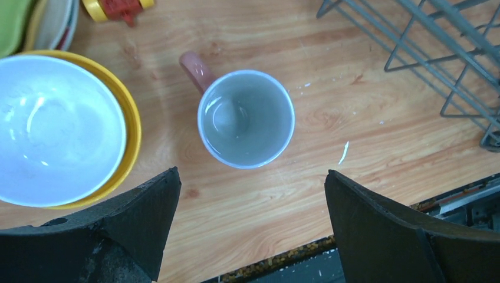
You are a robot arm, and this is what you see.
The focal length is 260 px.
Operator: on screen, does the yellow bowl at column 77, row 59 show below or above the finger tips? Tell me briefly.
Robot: The yellow bowl at column 77, row 59 appears above the finger tips in the picture.
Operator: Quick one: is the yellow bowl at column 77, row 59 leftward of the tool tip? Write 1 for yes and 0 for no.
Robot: 1
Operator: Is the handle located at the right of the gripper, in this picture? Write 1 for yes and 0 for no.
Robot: 0
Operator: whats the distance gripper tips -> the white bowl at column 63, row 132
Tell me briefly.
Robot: Estimated at 18.5 cm.
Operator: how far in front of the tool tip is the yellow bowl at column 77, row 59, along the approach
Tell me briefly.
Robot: 9.5 cm along the approach axis.
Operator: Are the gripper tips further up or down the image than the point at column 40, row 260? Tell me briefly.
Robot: In the image, the gripper tips appear further up.
